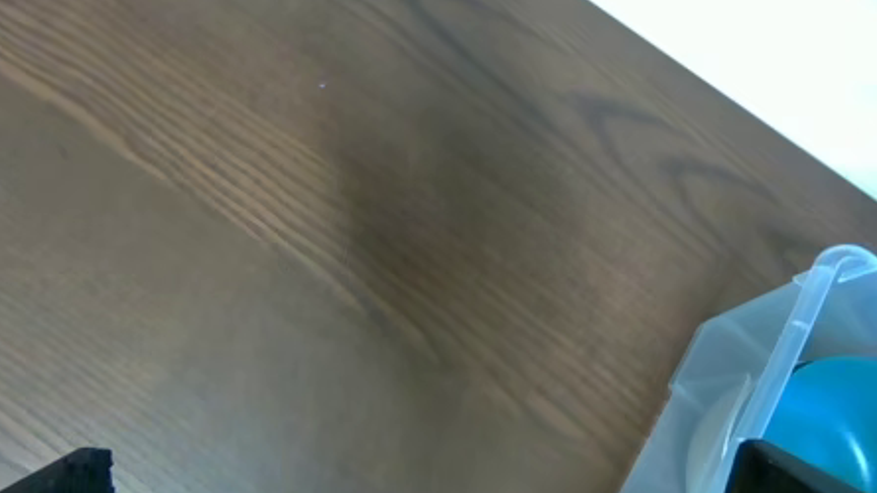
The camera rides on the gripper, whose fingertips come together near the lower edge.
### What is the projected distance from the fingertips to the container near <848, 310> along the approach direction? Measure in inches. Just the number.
11.0

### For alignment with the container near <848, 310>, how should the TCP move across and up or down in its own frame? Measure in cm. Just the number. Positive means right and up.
[+28.3, -14.1]

